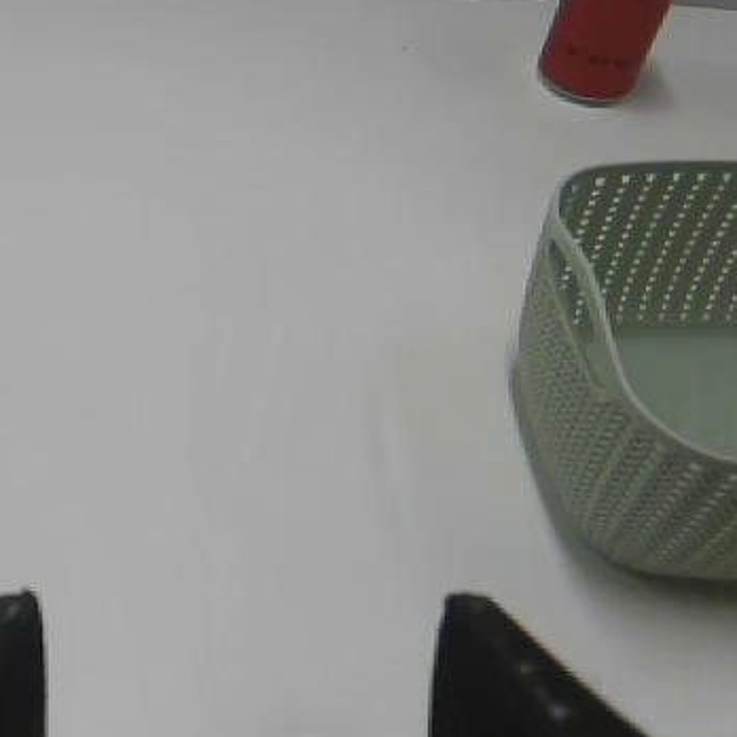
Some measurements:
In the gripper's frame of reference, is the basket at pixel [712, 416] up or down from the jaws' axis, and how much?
You'd move 8.5 cm down.
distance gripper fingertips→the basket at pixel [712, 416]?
Close to 37.1 cm.
